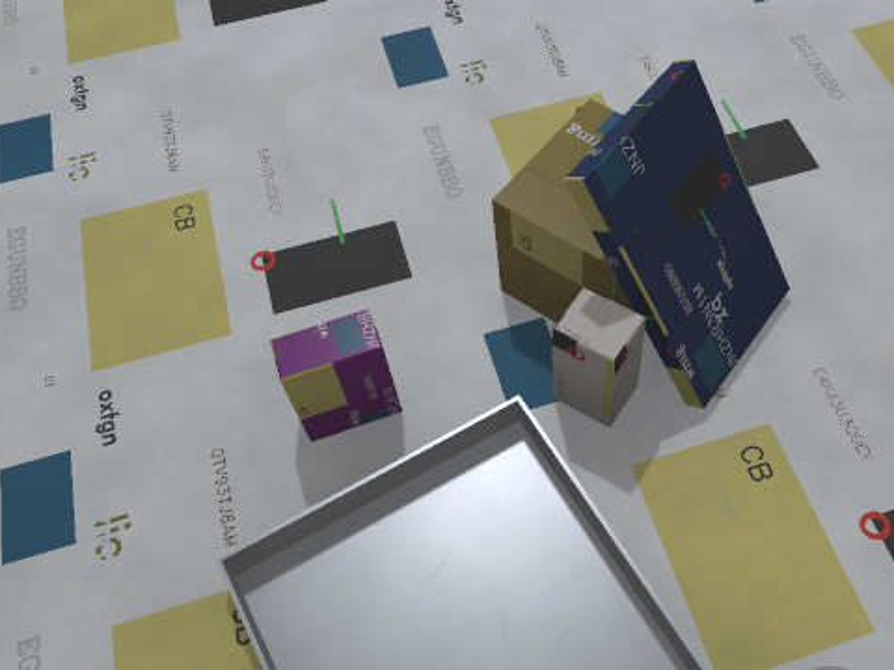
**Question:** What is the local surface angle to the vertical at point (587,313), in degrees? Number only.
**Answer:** 90

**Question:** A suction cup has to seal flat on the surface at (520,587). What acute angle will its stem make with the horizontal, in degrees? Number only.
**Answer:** 90

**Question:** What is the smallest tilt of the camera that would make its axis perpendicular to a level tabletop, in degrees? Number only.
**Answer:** 33

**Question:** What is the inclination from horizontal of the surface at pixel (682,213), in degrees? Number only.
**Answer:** 58

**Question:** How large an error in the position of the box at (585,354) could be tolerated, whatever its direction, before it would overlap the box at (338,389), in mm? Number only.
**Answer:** 65

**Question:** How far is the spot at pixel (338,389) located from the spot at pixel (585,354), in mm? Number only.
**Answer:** 100

